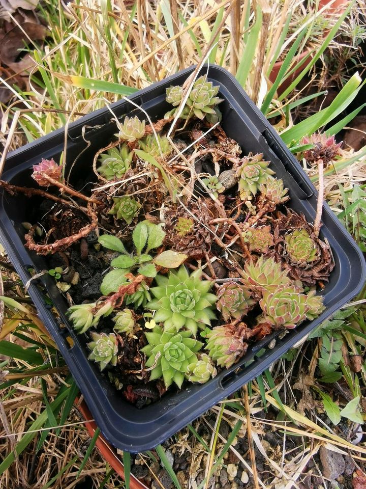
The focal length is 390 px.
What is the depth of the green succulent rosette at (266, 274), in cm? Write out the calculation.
Opposite edges: (241, 282), (280, 264)
Actual size ≈ 2.5 cm
Apparent size = √((280 - 241)² + (282 - 264)²) = 43 px
Distance from the camera = focal length × actual size / apparent size = 390 × 2.5 / 43 = 22.7 cm
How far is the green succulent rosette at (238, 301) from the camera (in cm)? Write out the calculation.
Opposite edges: (216, 302), (256, 302)
Actual size ≈ 2.3 cm
Apparent size = 256 - 216 = 40 px
Distance from the camera = focal length × actual size / apparent size = 390 × 2.3 / 40 = 22.4 cm
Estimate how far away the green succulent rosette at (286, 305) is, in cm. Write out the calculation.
Opposite edges: (260, 307), (308, 307)
Actual size ≈ 2.6 cm
Apparent size = 308 - 260 = 48 px
Distance from the camera = focal length × actual size / apparent size = 390 × 2.6 / 48 = 21.1 cm
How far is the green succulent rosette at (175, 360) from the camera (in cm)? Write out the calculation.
Opposite edges: (167, 331), (167, 388)
Actual size ≈ 3.3 cm
Apparent size = 388 - 331 = 57 px
Distance from the camera = focal length × actual size / apparent size = 390 × 3.3 / 57 = 22.6 cm
